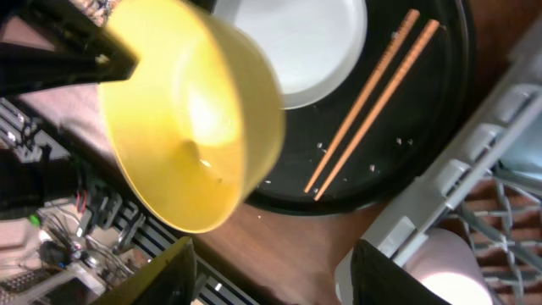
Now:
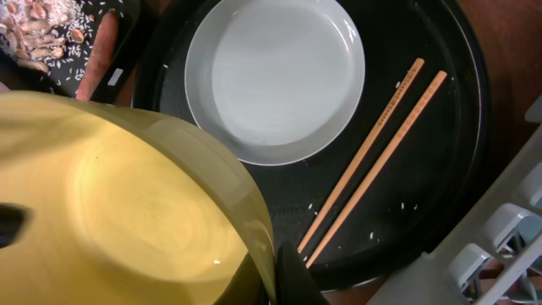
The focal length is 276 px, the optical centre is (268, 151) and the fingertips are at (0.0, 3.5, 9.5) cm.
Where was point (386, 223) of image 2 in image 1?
[385, 157]
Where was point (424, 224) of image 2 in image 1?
[417, 156]
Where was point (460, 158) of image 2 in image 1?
[449, 95]
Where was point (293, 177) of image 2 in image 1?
[304, 121]
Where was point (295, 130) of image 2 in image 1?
[305, 79]
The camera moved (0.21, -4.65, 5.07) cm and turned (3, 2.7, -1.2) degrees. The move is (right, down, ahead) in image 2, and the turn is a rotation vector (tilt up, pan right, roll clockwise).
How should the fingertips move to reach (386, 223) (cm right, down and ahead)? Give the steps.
Match in image 1: (385, 157)
Lens distortion: small
Without the rotation = (385, 157) rotated by (-3, -2.7, 1.2) degrees = (370, 174)
Shift in y = 174 - 223 = -49 px
Pixels from centre = 174 - 151 = 23 px
Depth = (focal length · move down - pixels from centre · move ahead) / shift = (276 · (-4.65) - 23 · 5.07) / (-49) = (-1283.4 - 116.61) / (-49) = -1400.01 / (-49) = 28.6 cm
Right of the camera = (x - centre x) · depth / focal length = (386 - 268) · 28.6 / 276 = 12.2 cm
Down from the camera = (y - centre y) · depth / focal length = (223 - 151) · 28.6 / 276 = 7.5 cm
From the fingertips = (right, down, depth) - fingertips = (12.2, 7.5, 28.6) - (0.0, 3.5, 9.5) = (12.2, 4.0, 19.1) cm
Between the fingers? no
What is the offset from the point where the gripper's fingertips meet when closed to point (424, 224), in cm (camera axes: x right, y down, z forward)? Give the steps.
Match in image 1: (417, 156)
Lens distortion: small
Without the rotation = (417, 156) rotated by (-3, -2.7, 1.2) degrees = (401, 173)
Shift in y = 173 - 224 = -51 px
Pixels from centre = 173 - 151 = 22 px
Depth = (focal length · move down - pixels from centre · move ahead) / shift = (276 · (-4.65) - 22 · 5.07) / (-51) = (-1283.4 - 111.54) / (-51) = -1394.94 / (-51) = 27.4 cm
Right of the camera ≈ 15.7 cm
Down from the camera ≈ 7.3 cm
From the fingertips = (right, down, depth) - fingertips = (15.7, 7.3, 27.4) - (0.0, 3.5, 9.5) = (15.7, 3.8, 17.9) cm
Between the fingers? no
